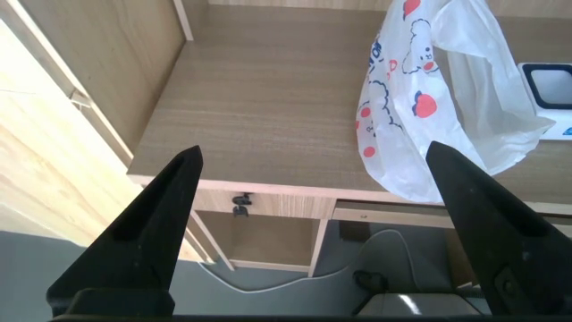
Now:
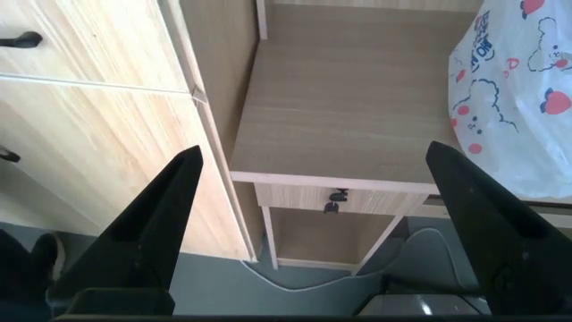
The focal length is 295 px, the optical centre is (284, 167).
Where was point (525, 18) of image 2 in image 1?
[404, 19]
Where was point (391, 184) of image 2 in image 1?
[286, 188]
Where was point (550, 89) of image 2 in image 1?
[419, 92]
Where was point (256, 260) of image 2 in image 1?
[212, 262]
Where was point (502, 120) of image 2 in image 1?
[392, 122]
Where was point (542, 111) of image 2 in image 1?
[414, 114]
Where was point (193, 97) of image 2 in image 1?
[72, 100]
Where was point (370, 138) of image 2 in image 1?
[274, 140]
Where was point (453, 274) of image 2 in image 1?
[410, 275]
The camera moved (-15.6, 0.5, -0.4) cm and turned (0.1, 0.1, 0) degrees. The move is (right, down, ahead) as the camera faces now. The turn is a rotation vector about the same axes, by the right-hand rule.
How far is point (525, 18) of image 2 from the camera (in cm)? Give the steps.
Same point in image 1: (404, 19)
Lens distortion: small
With the camera's turn undone = (404, 19) rotated by (-0.1, -0.1, 0) degrees = (403, 20)
Shift in x = 403 − 525 = -122 px
Pixels from centre = 403 − 284 = 119 px
Depth = (focal length × move right − pixels from centre × move ahead) ÷ shift = (295 × (-15.6) − 119 × (-0.4)) ÷ (-122) = (-4602 − (-47.6)) ÷ (-122) = -4554.4 ÷ (-122) = 37.3 cm
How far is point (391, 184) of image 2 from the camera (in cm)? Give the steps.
Same point in image 1: (286, 188)
Lens distortion: small
With the camera's turn undone = (286, 188) rotated by (-0.1, -0.1, 0) degrees = (285, 189)
Shift in x = 285 − 391 = -106 px
Pixels from centre = 285 − 284 = 1 px
Depth = (focal length × move right − pixels from centre × move ahead) ÷ shift = (295 × (-15.6) − 1 × (-0.4)) ÷ (-106) = (-4602 − (-0.4)) ÷ (-106) = -4601.6 ÷ (-106) = 43.4 cm
